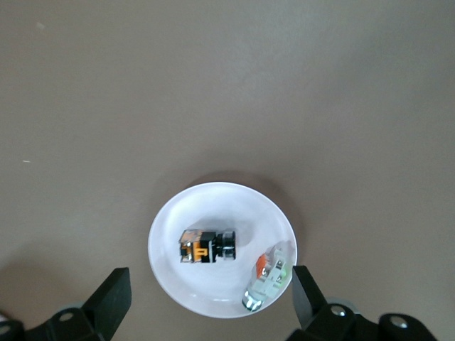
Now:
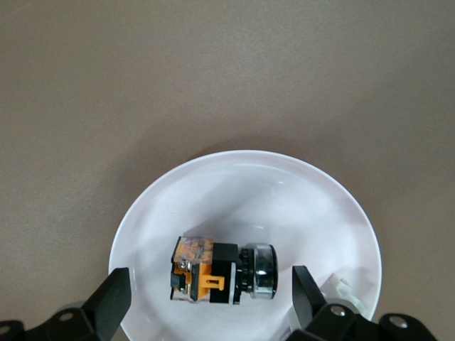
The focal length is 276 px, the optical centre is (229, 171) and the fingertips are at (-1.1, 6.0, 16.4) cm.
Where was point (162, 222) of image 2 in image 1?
[175, 222]
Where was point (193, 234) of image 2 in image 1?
[192, 228]
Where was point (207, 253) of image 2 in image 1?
[198, 237]
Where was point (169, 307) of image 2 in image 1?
[180, 266]
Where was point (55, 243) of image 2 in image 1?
[119, 238]
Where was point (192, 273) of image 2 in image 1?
[191, 247]
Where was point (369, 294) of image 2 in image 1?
[293, 254]
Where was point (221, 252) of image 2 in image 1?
[205, 236]
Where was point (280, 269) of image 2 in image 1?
[243, 244]
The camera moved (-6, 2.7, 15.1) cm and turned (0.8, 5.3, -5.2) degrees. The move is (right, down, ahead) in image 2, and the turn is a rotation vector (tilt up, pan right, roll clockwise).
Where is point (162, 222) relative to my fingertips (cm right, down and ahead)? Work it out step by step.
Same point in image 1: (175, 222)
Lens distortion: small
With the camera's turn undone = (175, 222) rotated by (-0.8, -5.3, 5.2) degrees = (143, 221)
Disparity in x = 143 - 162 = -19 px
Pixels from centre = 143 - 229 = -86 px
Depth = (focal length * move right - pixels from centre * move ahead) / disparity = (276 * (-6) - (-86) * 15.1) / (-19) = (-1656 - (-1298.6)) / (-19) = -357.4 / (-19) = 18.8 cm
Right of the camera = (x - centre x) * depth / focal length = (162 - 229) * 18.8 / 276 = -4.6 cm
Down from the camera = (y - centre y) * depth / focal length = (222 - 171) * 18.8 / 276 = 3.5 cm
Offset = (right, down, depth) - fingertips = (-4.6, 3.5, 18.8) - (-1.1, 6.0, 16.4) = (-3.5, -2.5, 2.4) cm
Would closing now pinch that exact spot? no
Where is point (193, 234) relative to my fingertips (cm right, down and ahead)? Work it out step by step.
Same point in image 1: (192, 228)
Lens distortion: small
With the camera's turn undone = (192, 228) rotated by (-0.8, -5.3, 5.2) degrees = (160, 228)
Disparity in x = 160 - 193 = -33 px
Pixels from centre = 160 - 229 = -69 px
Depth = (focal length * move right - pixels from centre * move ahead) / disparity = (276 * (-6) - (-69) * 15.1) / (-33) = (-1656 - (-1041.9)) / (-33) = -614.1 / (-33) = 18.6 cm
Right of the camera = (x - centre x) * depth / focal length = (193 - 229) * 18.6 / 276 = -2.4 cm
Down from the camera = (y - centre y) * depth / focal length = (234 - 171) * 18.6 / 276 = 4.2 cm
Offset = (right, down, depth) - fingertips = (-2.4, 4.2, 18.6) - (-1.1, 6.0, 16.4) = (-1.3, -1.8, 2.2) cm
Would closing now pinch that exact spot? no
